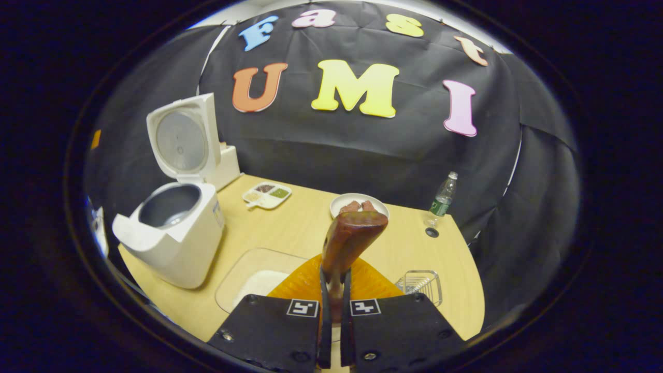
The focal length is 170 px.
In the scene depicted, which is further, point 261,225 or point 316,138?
point 316,138

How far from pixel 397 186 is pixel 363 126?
341 mm

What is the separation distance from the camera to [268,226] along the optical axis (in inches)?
18.15

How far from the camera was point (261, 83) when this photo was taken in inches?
22.45

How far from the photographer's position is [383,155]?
68.1 cm

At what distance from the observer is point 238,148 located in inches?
29.26

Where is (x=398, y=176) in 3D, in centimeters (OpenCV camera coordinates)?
(29.4, -6.7, 70.5)

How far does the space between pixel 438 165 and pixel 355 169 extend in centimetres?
39.0

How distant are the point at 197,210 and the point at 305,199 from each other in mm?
406

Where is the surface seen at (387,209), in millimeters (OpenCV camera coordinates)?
(193, 76, 567)

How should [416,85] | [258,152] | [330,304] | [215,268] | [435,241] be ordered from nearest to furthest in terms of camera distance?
[330,304] → [215,268] → [435,241] → [416,85] → [258,152]

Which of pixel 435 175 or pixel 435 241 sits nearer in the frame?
pixel 435 241

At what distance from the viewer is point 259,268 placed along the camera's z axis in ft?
1.040

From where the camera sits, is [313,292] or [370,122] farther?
[370,122]

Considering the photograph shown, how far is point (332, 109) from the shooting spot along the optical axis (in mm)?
632

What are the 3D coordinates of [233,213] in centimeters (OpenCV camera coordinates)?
(-33.4, 9.0, 48.5)

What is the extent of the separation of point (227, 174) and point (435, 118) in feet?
3.114

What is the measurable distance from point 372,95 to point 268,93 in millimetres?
463

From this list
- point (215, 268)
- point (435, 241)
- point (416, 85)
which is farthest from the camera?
point (416, 85)

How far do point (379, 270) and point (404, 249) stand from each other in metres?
0.116

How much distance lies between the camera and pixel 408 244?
43.6 centimetres

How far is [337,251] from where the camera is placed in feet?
0.296

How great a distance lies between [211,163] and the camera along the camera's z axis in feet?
1.048
